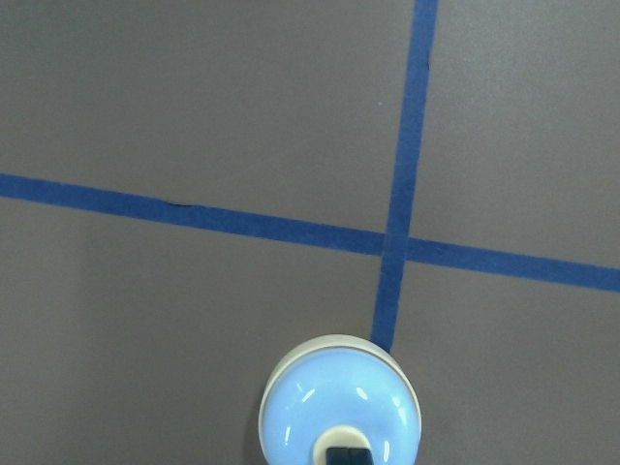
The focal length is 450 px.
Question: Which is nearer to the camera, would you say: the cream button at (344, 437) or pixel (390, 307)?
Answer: Looks like the cream button at (344, 437).

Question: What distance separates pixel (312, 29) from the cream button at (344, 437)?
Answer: Roughly 0.163 m in a straight line.

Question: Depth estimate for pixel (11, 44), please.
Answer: Approximately 0.193 m.

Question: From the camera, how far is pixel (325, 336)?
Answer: About 0.186 m.

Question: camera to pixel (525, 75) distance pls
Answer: Pixel (525, 75) sits about 0.192 m away.

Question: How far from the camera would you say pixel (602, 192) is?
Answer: It's about 0.190 m away.

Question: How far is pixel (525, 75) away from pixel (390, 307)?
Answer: That's roughly 0.116 m.

